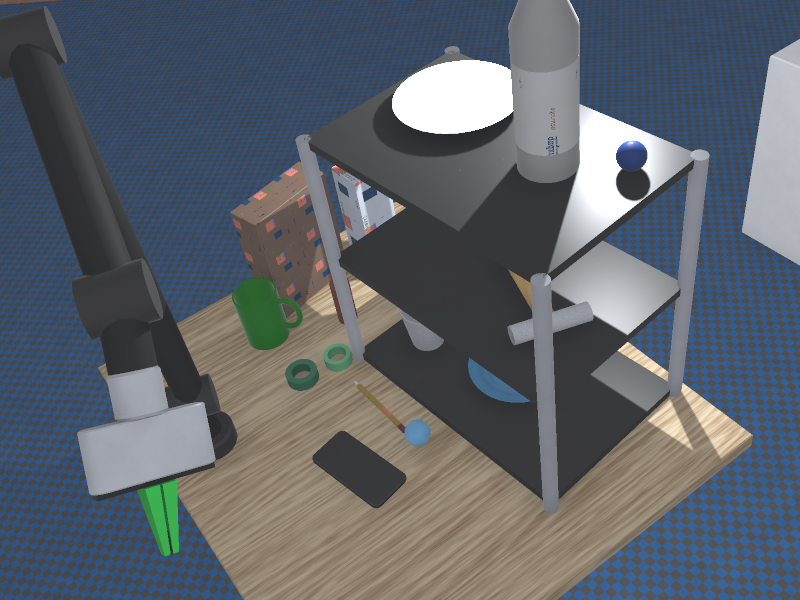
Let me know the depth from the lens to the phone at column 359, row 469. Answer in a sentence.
The distance between the lens and the phone at column 359, row 469 is 1.35 m.
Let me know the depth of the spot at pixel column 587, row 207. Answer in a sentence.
The distance between the lens and the spot at pixel column 587, row 207 is 1.04 m.
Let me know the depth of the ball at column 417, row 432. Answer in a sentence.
The distance between the lens and the ball at column 417, row 432 is 1.35 m.
